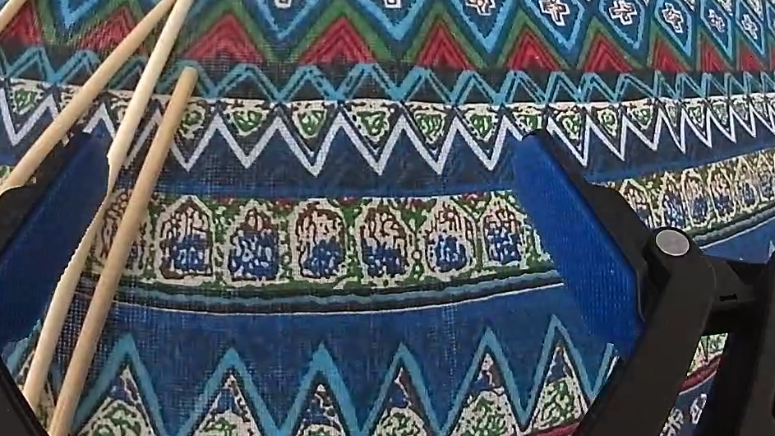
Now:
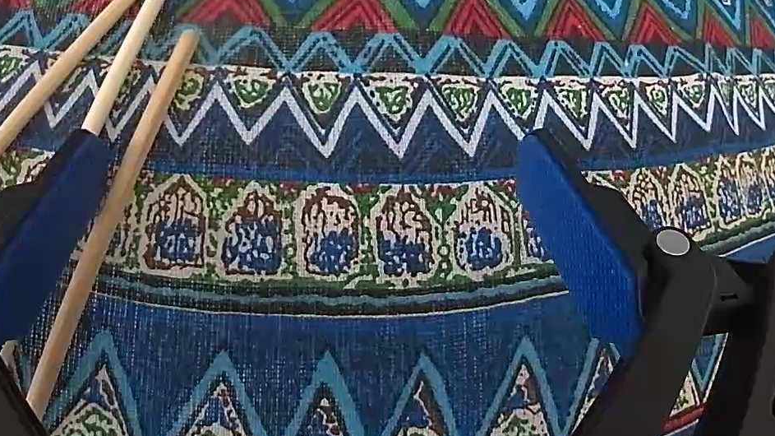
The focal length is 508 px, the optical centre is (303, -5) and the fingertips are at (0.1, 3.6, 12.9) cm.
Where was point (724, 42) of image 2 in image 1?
[674, 68]
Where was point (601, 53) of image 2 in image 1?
[556, 82]
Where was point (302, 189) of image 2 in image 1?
[295, 204]
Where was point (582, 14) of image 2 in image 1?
[540, 46]
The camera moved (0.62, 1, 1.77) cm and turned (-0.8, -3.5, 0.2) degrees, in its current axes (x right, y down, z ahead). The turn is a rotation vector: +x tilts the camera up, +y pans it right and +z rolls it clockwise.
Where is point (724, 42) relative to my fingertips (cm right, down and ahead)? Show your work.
In image 1: (674, 68)
Lens distortion: too large to triangulate
Estimated depth ≈ 14.6 cm
Right of the camera ≈ 16.4 cm
Down from the camera ≈ 1.8 cm
From the fingertips = (right, down, depth) - fingertips = (16.4, 1.8, 14.6) - (0.1, 3.6, 12.9) = (16.3, -1.8, 1.7) cm
Would the fingertips close on that exact spot? no
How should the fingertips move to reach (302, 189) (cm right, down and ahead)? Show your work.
In image 1: (295, 204)
Lens distortion: small
With the camera's turn undone = (295, 204) rotated by (0.8, 3.5, -0.2) degrees = (327, 196)
Disparity in x = 327 - 302 = 25 px
Pixels from centre = 327 - 303 = 24 px
Depth = (focal length · move right - pixels from centre · move ahead) / disparity = (508 · 0.62 - 24 · 1.77) / 25 = (314.96 - 42.48) / 25 = 272.48 / 25 = 10.9 cm
Right of the camera ≈ 0.0 cm
Down from the camera ≈ 4.4 cm
From the fingertips = (right, down, depth) - fingertips = (0.0, 4.4, 10.9) - (0.1, 3.6, 12.9) = (-0.1, 0.8, -2.0) cm
Would the fingertips close on that exact spot? yes
